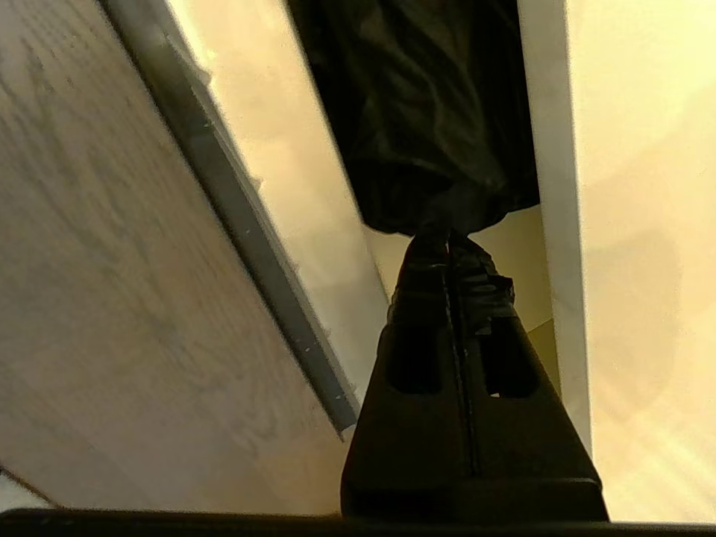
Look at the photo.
How far back from the lens is point [620, 273], in mm? Roughly is fine. 150
Say the depth of point [650, 121]. [mm] Roughly is fine. 125
Find the depth of point [591, 260]. [mm] Roughly is fine. 143
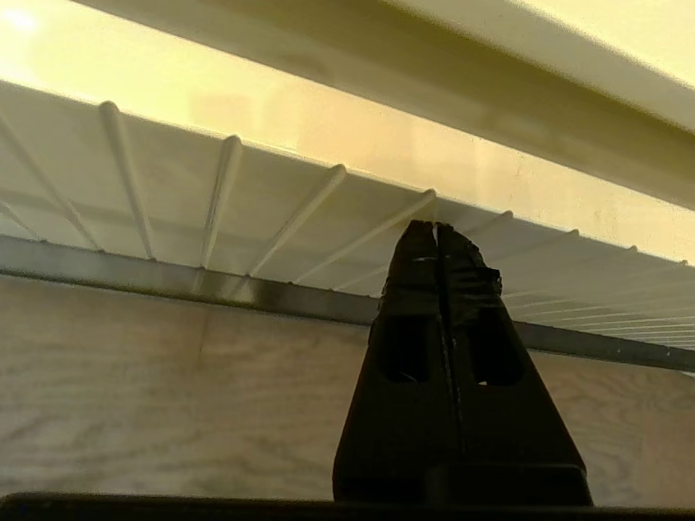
How far back from the lens is point [45, 401], in mm? Roughly is fine. 440
Say the depth of point [622, 500]. [mm] Roughly is fine. 607
Find the depth of point [176, 367]. [mm] Roughly is fine. 478
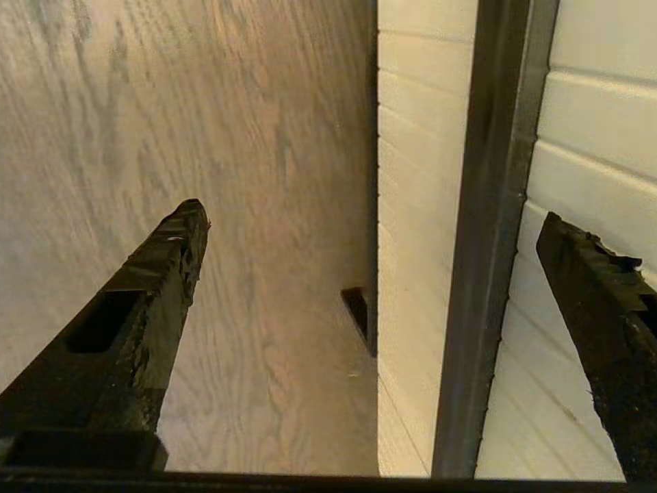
How far back from the lens is point [480, 423], in mm? Roughly is fine. 206
Say the depth of point [369, 44]. [mm] Roughly is fine. 389
Find the depth of point [61, 156]. [mm] Roughly is fine. 361
